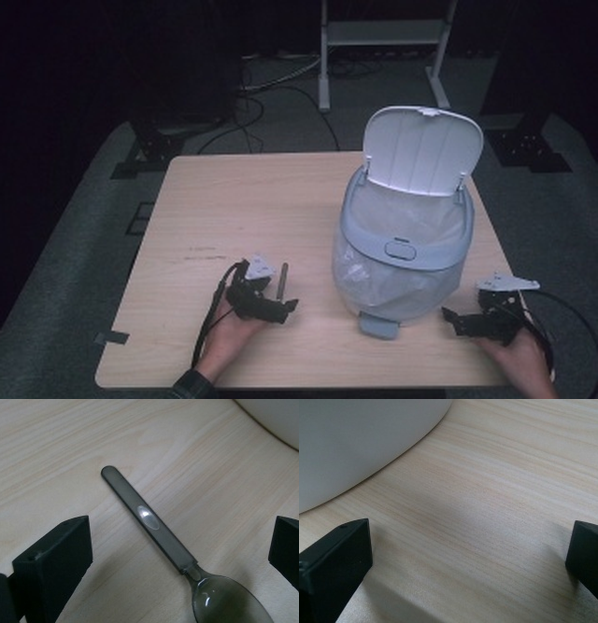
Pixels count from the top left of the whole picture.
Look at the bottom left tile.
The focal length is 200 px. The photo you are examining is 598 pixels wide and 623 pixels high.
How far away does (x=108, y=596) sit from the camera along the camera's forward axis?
10.2 centimetres

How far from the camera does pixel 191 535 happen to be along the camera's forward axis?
0.117 metres

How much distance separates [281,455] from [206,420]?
0.064 meters

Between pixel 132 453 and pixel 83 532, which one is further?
pixel 132 453

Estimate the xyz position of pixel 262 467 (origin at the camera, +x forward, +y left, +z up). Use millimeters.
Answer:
(141, -81, 31)

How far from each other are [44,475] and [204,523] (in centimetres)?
10.8

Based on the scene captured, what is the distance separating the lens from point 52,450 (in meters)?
0.147

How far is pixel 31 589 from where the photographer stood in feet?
0.202

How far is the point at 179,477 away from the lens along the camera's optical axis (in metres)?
0.136

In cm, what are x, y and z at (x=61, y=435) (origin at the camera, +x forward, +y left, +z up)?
(15.4, 6.5, 5.6)

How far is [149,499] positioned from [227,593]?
0.225 feet

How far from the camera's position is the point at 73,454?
14.5 centimetres

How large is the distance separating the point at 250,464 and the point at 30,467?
0.153 m

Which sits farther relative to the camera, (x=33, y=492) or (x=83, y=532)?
(x=33, y=492)

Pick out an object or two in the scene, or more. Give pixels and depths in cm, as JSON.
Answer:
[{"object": "dark spoon", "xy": [165, 539], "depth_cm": 11.1}]

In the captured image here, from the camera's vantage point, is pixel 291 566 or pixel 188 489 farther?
pixel 188 489

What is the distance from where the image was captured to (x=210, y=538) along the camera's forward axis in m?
0.116

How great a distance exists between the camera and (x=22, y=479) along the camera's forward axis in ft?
0.443
